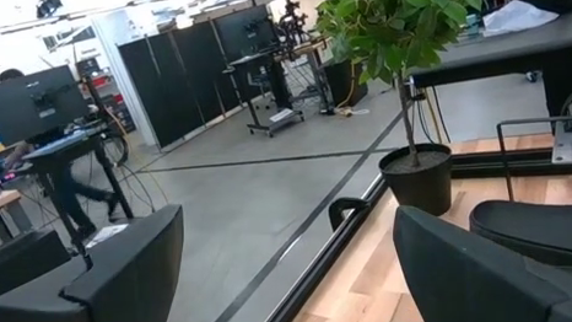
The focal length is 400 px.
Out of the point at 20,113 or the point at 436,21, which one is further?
the point at 20,113

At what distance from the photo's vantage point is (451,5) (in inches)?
20.30

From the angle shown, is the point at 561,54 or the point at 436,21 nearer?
the point at 436,21

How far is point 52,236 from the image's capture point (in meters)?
2.742

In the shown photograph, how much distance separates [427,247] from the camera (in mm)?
92

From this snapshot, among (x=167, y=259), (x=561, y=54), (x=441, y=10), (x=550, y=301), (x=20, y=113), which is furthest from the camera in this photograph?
(x=20, y=113)

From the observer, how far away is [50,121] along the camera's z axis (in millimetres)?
3187

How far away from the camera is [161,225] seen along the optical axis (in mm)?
88

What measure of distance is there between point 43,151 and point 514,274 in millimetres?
3761

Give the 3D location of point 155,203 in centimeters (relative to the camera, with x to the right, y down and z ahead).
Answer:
(-148.1, 47.8, 438.9)

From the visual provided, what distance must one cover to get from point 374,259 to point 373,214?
5.42 inches

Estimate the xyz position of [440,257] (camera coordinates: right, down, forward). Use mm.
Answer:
(32, 20, 87)

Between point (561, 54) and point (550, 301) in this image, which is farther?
point (561, 54)

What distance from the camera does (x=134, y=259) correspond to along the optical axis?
0.071 meters

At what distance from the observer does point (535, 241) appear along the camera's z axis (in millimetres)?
468

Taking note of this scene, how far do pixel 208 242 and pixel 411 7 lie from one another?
290.8 cm

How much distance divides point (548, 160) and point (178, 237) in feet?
2.592

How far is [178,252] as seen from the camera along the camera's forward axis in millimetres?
102

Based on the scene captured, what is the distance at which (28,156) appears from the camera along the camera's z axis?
3.188m

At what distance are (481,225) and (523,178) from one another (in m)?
0.274

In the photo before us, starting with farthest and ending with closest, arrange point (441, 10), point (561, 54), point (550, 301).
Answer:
point (561, 54) > point (441, 10) > point (550, 301)

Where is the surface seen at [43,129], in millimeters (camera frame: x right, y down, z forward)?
(-2022, -259, 3139)

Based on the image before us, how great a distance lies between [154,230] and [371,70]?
1.806 ft
